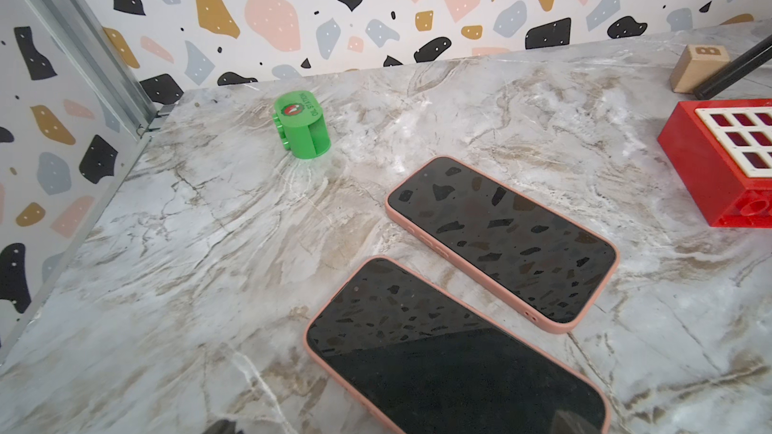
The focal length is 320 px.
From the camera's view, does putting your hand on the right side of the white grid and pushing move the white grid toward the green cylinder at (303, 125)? yes
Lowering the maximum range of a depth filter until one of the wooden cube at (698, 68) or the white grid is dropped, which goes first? the wooden cube
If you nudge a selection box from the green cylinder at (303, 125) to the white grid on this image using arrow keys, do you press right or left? right
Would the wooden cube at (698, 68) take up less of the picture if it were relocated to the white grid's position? no
